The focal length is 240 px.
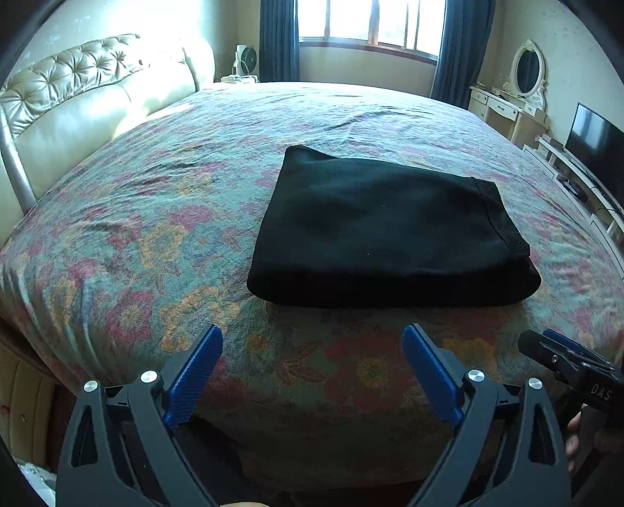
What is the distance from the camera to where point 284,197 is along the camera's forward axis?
228 millimetres

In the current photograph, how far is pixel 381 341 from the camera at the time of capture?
174 millimetres

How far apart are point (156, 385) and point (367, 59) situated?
350.0cm

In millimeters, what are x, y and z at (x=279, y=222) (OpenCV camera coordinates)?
(-29, -32, 201)

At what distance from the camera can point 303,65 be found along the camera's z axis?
7.792ft

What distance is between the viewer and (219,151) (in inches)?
16.40

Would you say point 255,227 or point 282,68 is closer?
point 255,227

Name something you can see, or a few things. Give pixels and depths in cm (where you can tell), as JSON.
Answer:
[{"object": "television", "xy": [596, 136]}, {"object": "oval mirror", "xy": [526, 70]}, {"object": "small fan", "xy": [245, 58]}, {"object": "window", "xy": [371, 19]}, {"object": "pants", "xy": [390, 230], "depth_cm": 19.3}, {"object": "bed", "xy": [148, 218], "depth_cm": 27.6}]

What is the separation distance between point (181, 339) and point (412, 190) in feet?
0.85

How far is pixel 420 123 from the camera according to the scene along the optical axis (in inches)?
25.02

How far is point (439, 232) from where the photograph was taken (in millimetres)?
196

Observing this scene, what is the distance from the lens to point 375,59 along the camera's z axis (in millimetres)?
2211

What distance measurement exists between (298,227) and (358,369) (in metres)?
0.12

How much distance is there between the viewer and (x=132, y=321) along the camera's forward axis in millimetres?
174

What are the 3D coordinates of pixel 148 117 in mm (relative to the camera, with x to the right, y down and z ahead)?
(-750, -648, 744)

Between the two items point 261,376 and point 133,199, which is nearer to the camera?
point 261,376

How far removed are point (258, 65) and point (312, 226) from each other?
331.4cm
